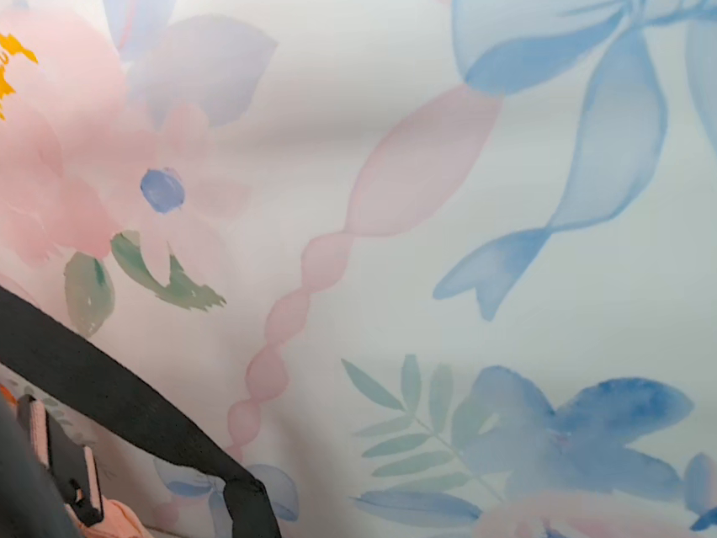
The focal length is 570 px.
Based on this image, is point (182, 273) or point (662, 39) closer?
point (662, 39)

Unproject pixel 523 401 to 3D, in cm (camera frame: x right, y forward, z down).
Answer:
(8.8, 34.3, 7.2)

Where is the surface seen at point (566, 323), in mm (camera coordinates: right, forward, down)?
(99, 314, 28)

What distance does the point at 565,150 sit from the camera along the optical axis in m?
0.28

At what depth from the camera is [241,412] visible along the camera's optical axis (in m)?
0.41

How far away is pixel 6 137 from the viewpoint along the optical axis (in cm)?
34.4

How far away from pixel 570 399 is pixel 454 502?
0.372ft

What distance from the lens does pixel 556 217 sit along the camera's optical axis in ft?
0.95

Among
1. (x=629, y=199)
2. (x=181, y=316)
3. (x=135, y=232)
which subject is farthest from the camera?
(x=181, y=316)

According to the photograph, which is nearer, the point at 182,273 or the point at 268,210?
the point at 268,210

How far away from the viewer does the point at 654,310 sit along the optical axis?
0.30 meters

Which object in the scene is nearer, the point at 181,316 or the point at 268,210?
the point at 268,210

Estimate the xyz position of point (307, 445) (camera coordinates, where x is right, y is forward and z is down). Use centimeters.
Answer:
(-3.9, 41.1, 12.3)

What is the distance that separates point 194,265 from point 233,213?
0.164ft

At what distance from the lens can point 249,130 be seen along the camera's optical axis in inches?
11.92

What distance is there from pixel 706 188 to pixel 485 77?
9.5cm

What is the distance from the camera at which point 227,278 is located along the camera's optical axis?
0.35m

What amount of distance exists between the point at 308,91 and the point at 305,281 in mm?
102

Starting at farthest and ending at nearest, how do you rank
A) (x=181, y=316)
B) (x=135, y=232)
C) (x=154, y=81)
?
(x=181, y=316) → (x=135, y=232) → (x=154, y=81)

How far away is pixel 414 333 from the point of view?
34.0cm

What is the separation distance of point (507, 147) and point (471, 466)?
0.19m

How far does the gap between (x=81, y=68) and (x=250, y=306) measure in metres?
0.16

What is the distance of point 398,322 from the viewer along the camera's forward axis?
33.9 centimetres
